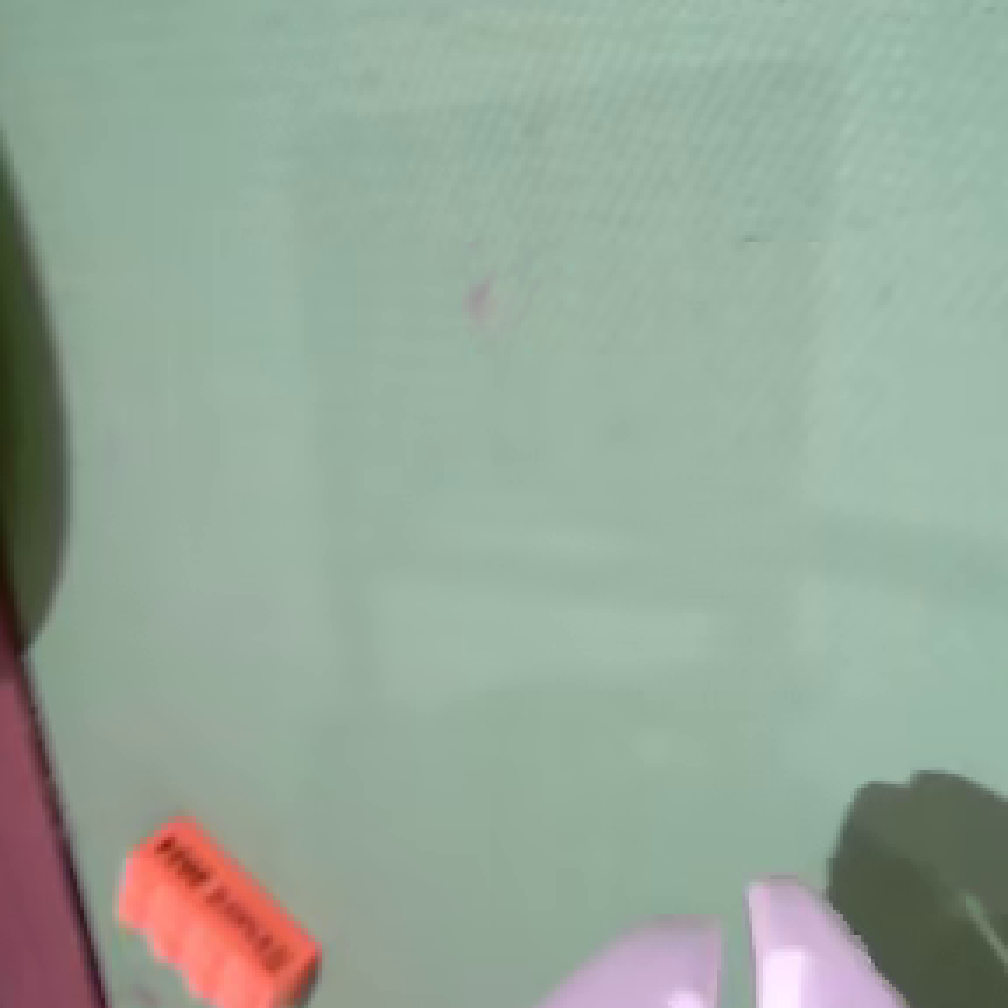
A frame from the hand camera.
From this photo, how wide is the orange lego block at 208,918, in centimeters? 2.1
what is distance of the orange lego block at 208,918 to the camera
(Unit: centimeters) 20.8
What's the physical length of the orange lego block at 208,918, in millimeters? 38
